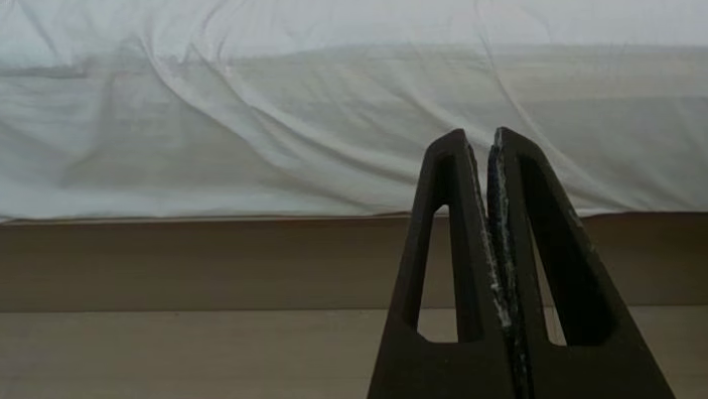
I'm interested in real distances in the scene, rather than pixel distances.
[request] Say how far the spot at [5, 300] is from the spot at [198, 69]. Roughly is fine.
[reply] 72 centimeters
[request] Say how far the spot at [545, 72] is from the spot at [344, 181]. Roughly is fine.
[reply] 27 centimeters
[request] Say how far the spot at [365, 61] is from the spot at [331, 383]. Roughly is fine.
[reply] 54 centimeters
[request] Please tell me whether the spot at [545, 72] or the spot at [331, 383] is farther from the camera.
[reply] the spot at [331, 383]
[request] What's the z-distance of the spot at [344, 181] from the camera? Roughly is fine.
[reply] 79 centimeters
[request] Identify whichever of the spot at [198, 69] and the spot at [38, 396] lies farther from the camera.
[reply] the spot at [38, 396]
[request] Is the spot at [365, 61] further away from the camera than the spot at [5, 300]? Return a boolean.
[reply] false
